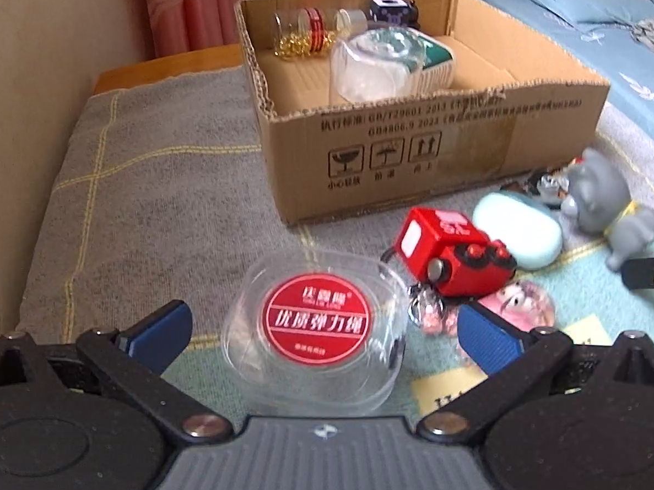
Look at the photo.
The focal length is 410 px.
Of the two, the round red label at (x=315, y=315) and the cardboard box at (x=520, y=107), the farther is the cardboard box.
